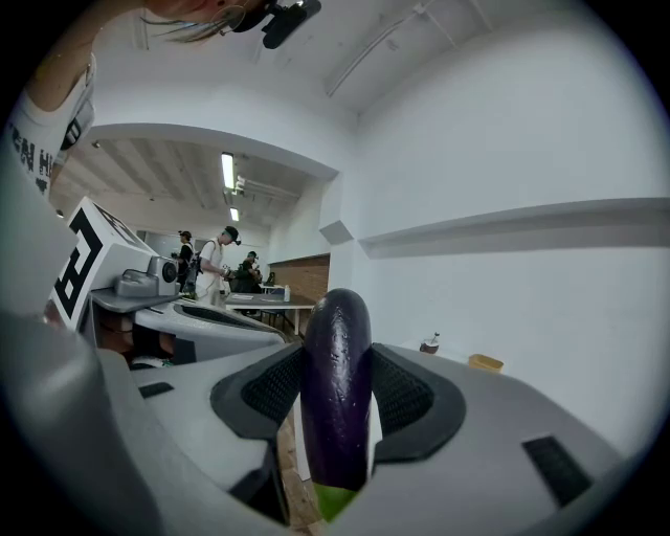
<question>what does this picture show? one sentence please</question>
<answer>a gripper with dark textured pads holds a shiny dark purple eggplant in a white room, with a few people in the background.</answer>
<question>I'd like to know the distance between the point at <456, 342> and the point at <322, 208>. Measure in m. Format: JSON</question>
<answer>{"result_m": 1.64}</answer>
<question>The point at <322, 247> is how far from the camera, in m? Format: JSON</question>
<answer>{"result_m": 2.10}</answer>
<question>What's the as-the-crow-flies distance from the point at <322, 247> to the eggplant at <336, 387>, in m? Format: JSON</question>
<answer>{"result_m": 2.06}</answer>
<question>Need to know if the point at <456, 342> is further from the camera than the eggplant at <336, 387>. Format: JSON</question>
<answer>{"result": true}</answer>
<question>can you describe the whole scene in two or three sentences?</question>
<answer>it's a wide fisheye view from a gripper that has an eggplant between its dark pads, with the green end toward the bottom. to the left there's a white cube with a bold black pattern, and part of a person in a white top is visible at the upper left. further back, some people wearing caps are around a table in a bright white room.</answer>
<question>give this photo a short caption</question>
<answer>gripper holding an eggplant in a white room</answer>
